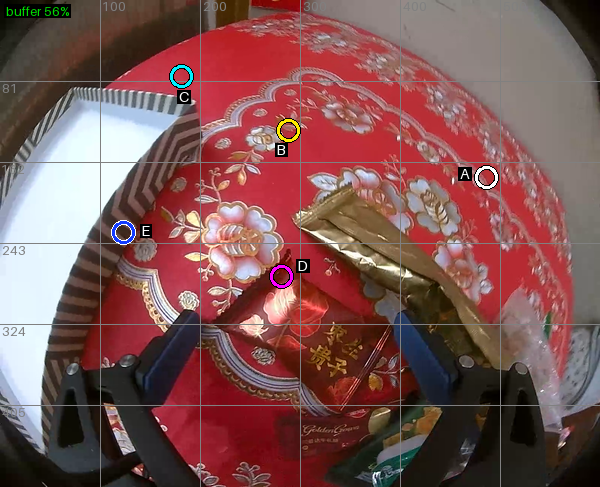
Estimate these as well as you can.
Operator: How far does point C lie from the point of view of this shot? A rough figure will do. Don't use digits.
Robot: seven inches
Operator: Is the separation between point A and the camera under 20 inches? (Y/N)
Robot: Y
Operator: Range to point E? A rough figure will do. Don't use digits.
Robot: four inches
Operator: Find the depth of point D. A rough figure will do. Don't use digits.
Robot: four inches
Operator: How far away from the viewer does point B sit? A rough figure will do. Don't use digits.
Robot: six inches
